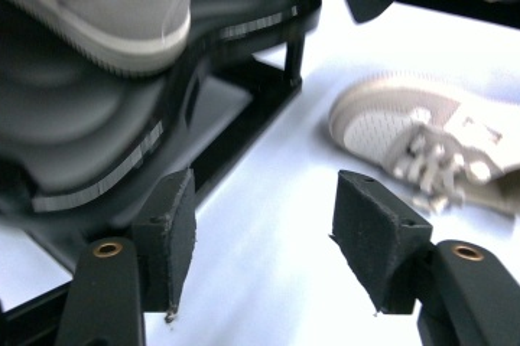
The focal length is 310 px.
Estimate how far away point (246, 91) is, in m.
0.326
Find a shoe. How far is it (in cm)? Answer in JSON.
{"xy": [454, 140], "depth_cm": 20.4}
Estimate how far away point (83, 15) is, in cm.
13.6
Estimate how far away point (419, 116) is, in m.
0.213
